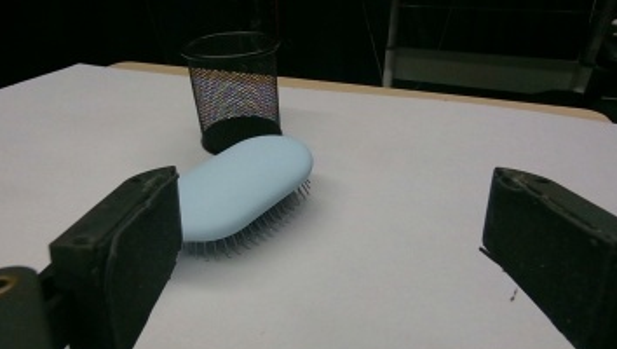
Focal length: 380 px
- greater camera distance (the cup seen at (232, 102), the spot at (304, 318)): the cup seen at (232, 102)
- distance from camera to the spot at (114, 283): 64 millimetres
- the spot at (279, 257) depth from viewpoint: 248 millimetres
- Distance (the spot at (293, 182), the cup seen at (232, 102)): 112 millimetres
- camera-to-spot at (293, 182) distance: 258 millimetres
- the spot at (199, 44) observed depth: 357 millimetres
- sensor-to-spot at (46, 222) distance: 277 millimetres
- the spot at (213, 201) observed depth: 237 millimetres
